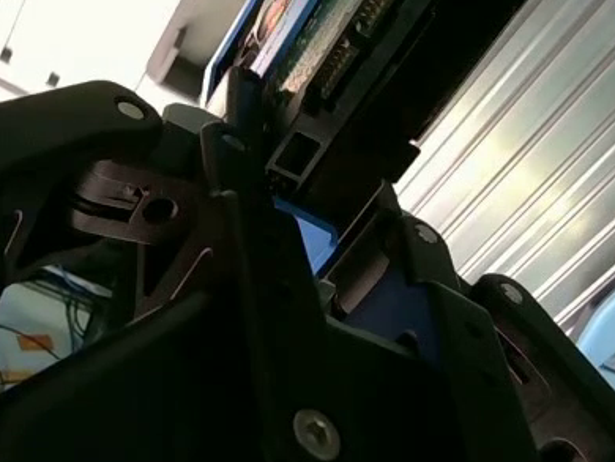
Query: distance camera the spot at x=62, y=137
In inches, please. Roughly is fine. Number only.
Result: 4
Query: Now determine: the spot at x=595, y=275 or the spot at x=67, y=319, which is farther from the camera?
Result: spot at x=67, y=319
Query: How far into the scene is the spot at x=573, y=182, counting from the camera? In inches, please. Roughly is fine. Number only.
Result: 22
Query: Straight-line distance, the spot at x=62, y=137 to the spot at x=573, y=182? In inches, please. Roughly is fine. Number only.
Result: 21
Query: The spot at x=598, y=276 is how far from the camera? In inches, please. Roughly is fine. Number only.
Result: 24
